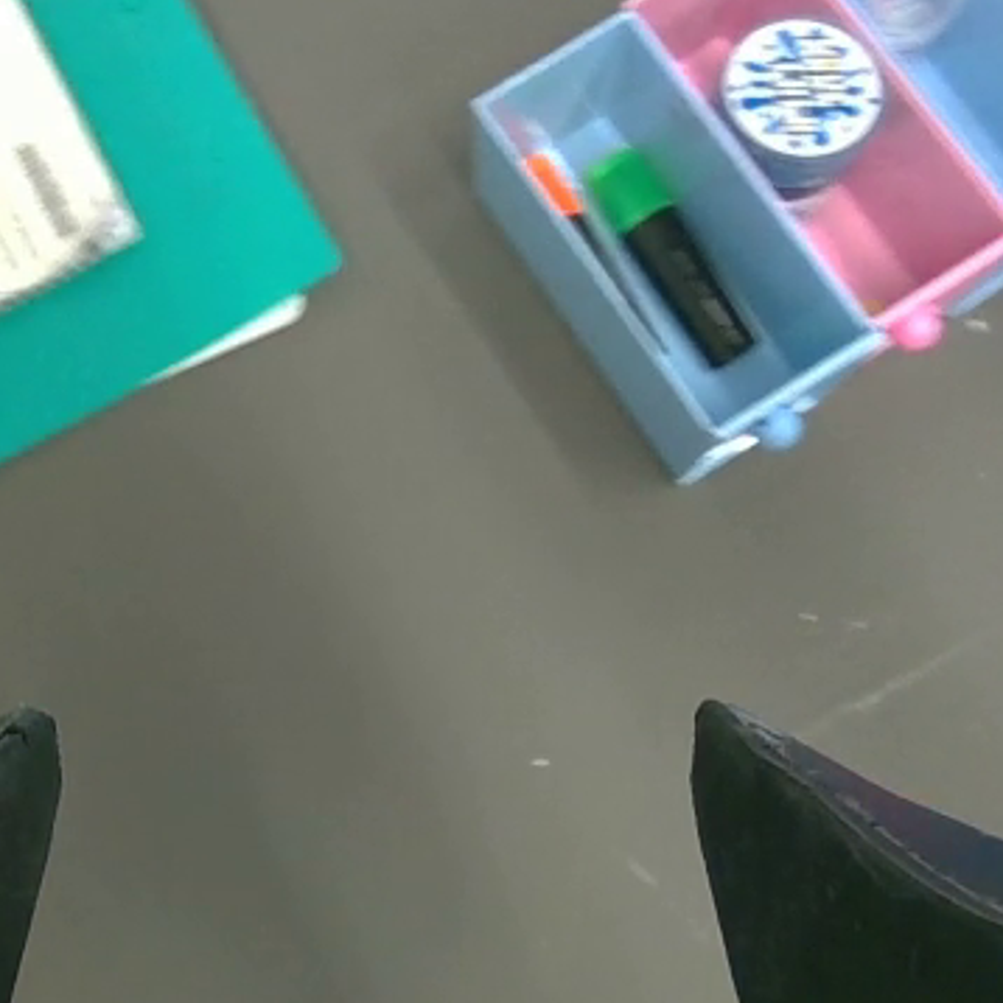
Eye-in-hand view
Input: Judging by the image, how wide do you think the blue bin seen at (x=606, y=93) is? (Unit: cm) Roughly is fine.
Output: About 9 cm across.
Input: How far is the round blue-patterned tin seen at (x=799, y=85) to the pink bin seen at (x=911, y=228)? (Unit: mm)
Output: About 87 mm apart.
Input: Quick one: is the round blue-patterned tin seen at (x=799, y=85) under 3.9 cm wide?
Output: nope
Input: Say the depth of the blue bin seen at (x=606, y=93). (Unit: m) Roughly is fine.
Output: The blue bin seen at (x=606, y=93) sits about 0.48 m away.
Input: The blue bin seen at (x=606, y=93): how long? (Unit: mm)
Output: 182 mm, roughly.
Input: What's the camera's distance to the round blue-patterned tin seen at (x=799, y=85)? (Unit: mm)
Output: About 426 mm.
